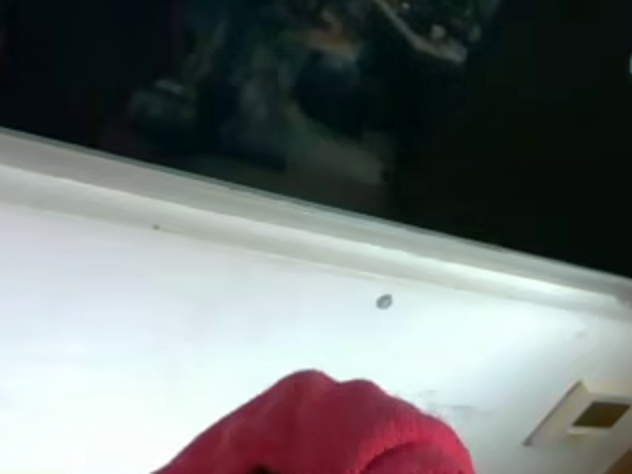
Of the two, the spot at (571, 323) and the spot at (15, 229), the one nearest the camera is the spot at (15, 229).
The camera sees the spot at (209, 15) at a depth of 47.3 centimeters.
In this image, the depth of the spot at (207, 101) is roughly 51.5 centimeters.
The vector from the spot at (571, 323) to the spot at (209, 15) has a length of 52.6 centimeters.
The distance from the camera to the spot at (377, 433) is 8.0 centimeters.
The image puts the spot at (9, 107) at a depth of 48.6 centimeters.
The depth of the spot at (33, 347) is 58.6 centimeters.
Measured in 3D, the distance from the spot at (33, 347) to the spot at (377, 433) is 57.1 centimeters.
